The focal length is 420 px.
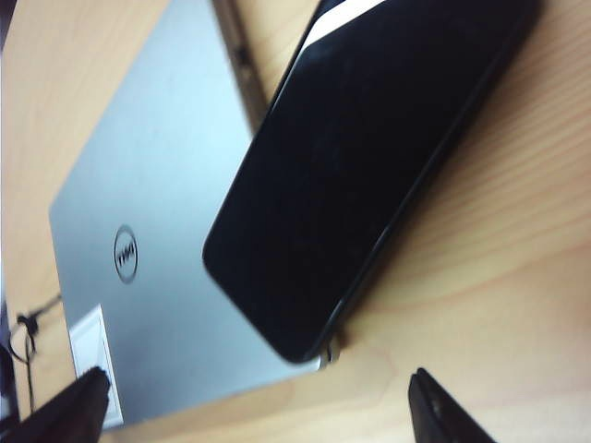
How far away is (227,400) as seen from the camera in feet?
0.85

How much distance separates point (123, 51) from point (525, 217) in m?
0.34

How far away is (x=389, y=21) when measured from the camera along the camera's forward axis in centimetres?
15.4

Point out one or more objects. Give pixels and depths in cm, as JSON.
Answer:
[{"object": "phone", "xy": [369, 157], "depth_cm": 15.8}]

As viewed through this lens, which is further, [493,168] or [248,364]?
[248,364]

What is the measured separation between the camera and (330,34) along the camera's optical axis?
6.63 inches

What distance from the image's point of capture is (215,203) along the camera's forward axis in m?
0.23

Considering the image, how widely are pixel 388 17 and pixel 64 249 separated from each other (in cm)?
37.8

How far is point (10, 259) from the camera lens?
0.68 metres

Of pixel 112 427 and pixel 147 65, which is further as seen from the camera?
pixel 112 427

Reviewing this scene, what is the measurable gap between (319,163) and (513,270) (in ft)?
0.26

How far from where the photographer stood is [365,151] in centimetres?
15.9

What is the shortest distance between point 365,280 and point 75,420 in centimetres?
10.5

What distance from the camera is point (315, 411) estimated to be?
0.678ft

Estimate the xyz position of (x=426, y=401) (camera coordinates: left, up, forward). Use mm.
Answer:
(-26, -37, 86)

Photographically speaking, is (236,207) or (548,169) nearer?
(548,169)

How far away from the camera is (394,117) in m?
0.15

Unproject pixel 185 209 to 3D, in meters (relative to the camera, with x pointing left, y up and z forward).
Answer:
(0.069, 0.007, 0.250)
